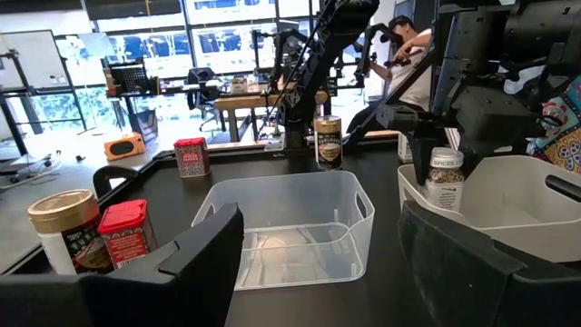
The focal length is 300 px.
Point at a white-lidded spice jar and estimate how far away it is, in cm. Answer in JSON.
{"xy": [440, 190], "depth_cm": 35.7}
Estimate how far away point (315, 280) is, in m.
0.339
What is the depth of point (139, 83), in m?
2.750
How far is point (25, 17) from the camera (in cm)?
310.2
